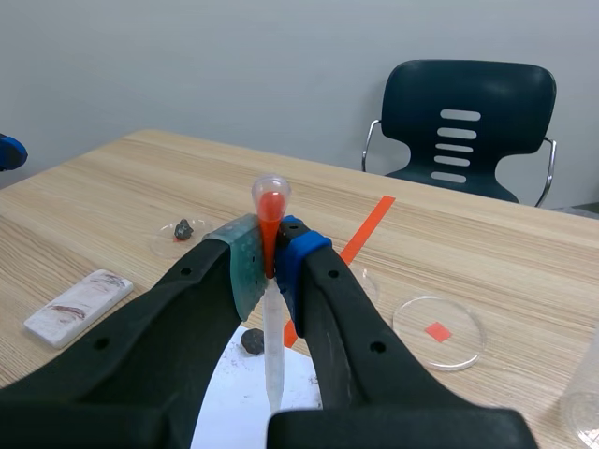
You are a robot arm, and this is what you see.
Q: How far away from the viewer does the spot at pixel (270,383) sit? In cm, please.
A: 15.0 cm or so.
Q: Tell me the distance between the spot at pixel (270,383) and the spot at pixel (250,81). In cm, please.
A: Roughly 106.5 cm in a straight line.
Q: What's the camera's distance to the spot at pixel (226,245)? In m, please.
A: I'd estimate 0.094 m.
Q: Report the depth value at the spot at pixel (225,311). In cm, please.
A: 9.8 cm from the camera.
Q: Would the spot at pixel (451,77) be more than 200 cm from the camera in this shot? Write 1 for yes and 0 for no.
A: 0
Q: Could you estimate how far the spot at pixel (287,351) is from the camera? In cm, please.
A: Looks like 36.8 cm.
